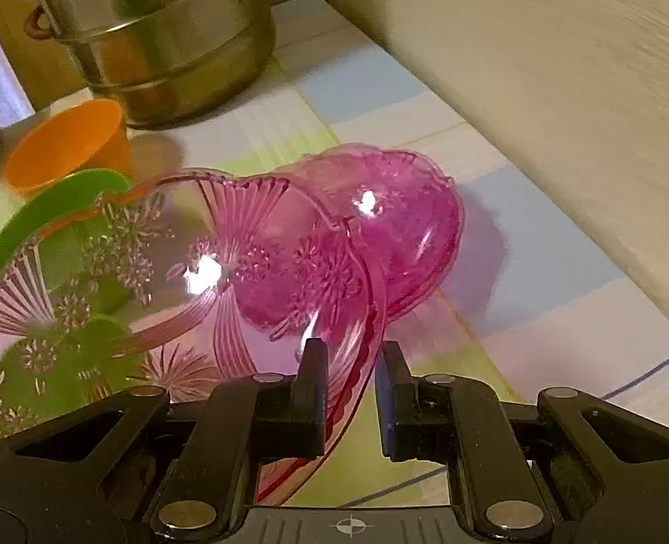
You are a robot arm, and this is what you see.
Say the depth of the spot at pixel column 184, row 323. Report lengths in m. 0.195 meters
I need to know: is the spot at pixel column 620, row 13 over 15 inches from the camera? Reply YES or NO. NO
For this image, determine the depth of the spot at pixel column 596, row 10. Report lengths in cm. 28.0 centimeters
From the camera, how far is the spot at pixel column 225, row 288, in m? 0.195 meters
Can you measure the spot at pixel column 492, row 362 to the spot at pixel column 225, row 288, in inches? 8.5 inches
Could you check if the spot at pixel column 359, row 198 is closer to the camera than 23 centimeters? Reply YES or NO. NO
